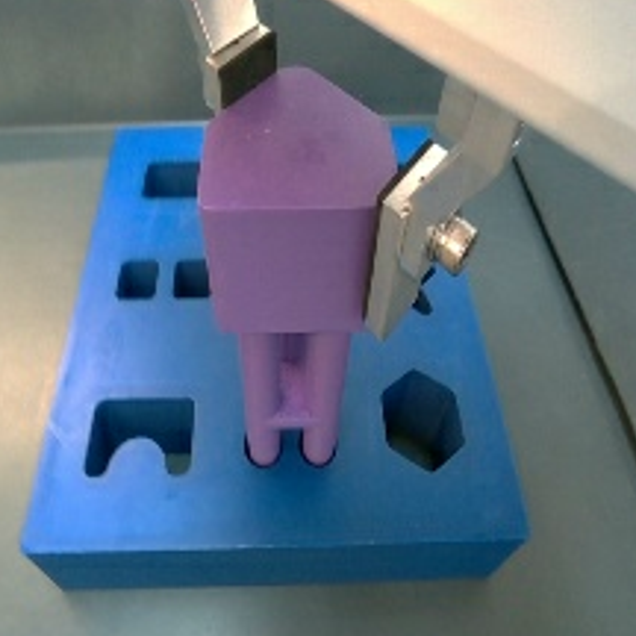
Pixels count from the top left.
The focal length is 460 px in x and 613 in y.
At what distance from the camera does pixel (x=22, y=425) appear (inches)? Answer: About 10.5 in
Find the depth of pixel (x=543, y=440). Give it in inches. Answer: About 11.5 in
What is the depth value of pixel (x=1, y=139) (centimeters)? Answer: About 38.9 cm
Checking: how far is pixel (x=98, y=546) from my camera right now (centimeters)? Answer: About 19.2 cm
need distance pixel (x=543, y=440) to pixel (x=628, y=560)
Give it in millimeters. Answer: About 62 mm
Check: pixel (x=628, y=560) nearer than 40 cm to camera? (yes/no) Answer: Yes
